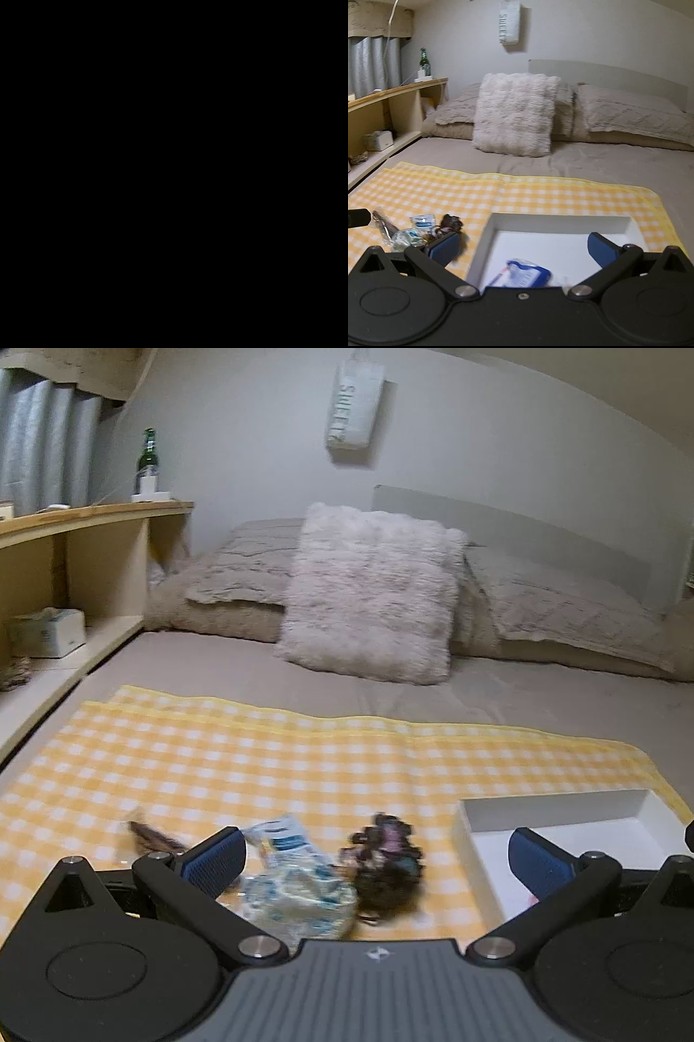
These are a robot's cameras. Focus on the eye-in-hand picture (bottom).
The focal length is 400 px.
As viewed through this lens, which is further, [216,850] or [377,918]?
[377,918]

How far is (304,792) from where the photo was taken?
1.552 ft

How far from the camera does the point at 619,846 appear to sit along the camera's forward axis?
39.7 cm

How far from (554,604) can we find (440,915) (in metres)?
0.924

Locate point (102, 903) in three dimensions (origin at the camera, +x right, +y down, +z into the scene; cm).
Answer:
(-5.3, 4.2, 6.4)

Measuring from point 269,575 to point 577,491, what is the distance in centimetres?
111.2

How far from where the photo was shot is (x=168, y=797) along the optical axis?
16.32 inches

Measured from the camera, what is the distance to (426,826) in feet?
1.430

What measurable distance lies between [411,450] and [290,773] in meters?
1.071

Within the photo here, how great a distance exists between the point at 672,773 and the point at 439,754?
481 mm

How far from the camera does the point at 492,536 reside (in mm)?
1199

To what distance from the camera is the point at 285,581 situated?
86.8cm

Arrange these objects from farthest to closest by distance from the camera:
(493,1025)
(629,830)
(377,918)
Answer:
(629,830), (377,918), (493,1025)

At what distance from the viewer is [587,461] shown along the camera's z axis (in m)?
1.056

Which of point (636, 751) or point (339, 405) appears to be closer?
point (636, 751)

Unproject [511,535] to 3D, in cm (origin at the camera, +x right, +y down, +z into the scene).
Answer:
(54.3, -55.7, 119.6)

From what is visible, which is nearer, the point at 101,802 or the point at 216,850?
the point at 216,850

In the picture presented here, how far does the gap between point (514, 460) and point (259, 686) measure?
43.44 inches

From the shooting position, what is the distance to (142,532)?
0.808 metres

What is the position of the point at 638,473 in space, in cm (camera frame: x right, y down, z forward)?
(109.1, -90.8, 105.8)

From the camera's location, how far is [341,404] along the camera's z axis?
906 mm

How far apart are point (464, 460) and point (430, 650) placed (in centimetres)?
75.9

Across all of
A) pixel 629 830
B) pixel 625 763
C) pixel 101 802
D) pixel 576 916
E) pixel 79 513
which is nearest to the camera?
pixel 576 916
